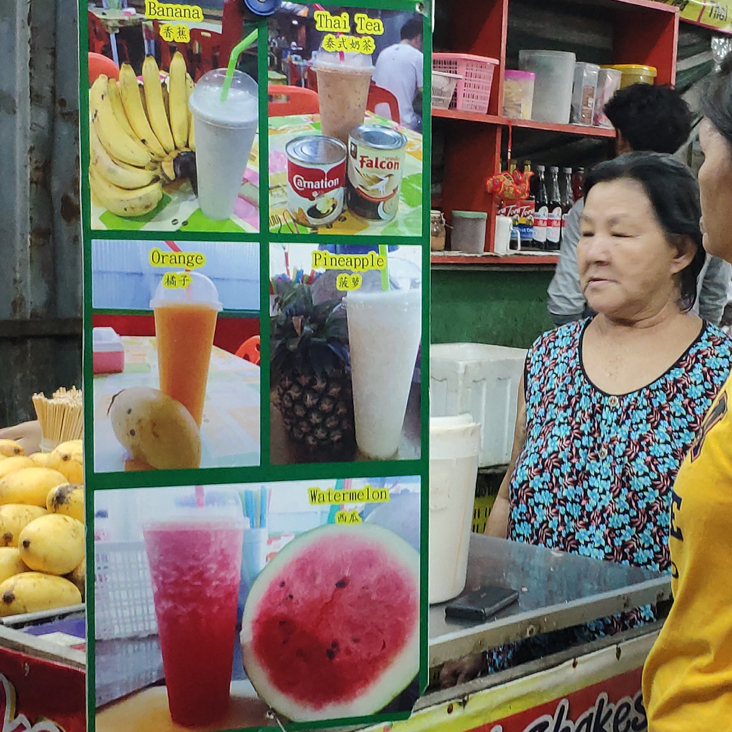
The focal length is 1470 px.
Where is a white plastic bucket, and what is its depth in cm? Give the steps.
Position in the image: (451, 501)
Endpoints: (445, 600), (455, 415)
Apparent span = √((455 - 445)² + (600 - 415)²) = 185 px
True span ≈ 25.0 cm
Depth = focal length · true span / apparent span = 1470 · 25.0 / 185 = 198.6 cm
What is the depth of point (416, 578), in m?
1.689
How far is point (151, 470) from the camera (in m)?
1.583
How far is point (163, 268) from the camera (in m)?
1.559
